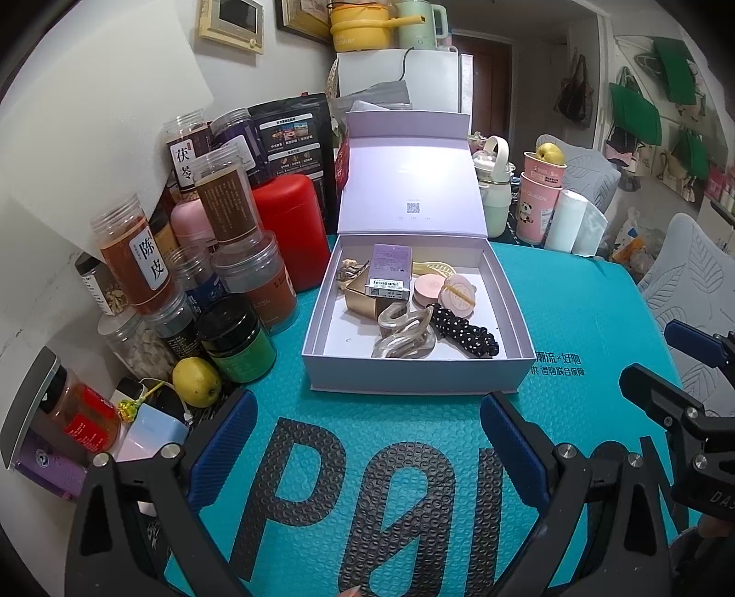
- Using column numbers that increase to the right, is the column of the white roll the smaller number compared with the yellow fruit near (196, 381)?
- No
- For the longest reach from an image edge to the kettle, should the arm enter from the left or right edge?
- Left
- Would the yellow fruit near (196, 381) need a longer hook than the white roll to pull it in to the camera?
- No
- When the yellow fruit near (196, 381) is dragged toward the photo's centre, which side of it trails, left or right?
- Left
- Seen from the camera, is the motion left or right when the hand shifts sideways from where the gold clip is to where the white roll is?
- Right
- With pixel x growing to the right, is the x of the gold clip minus the x of the kettle positive or negative?
- Negative
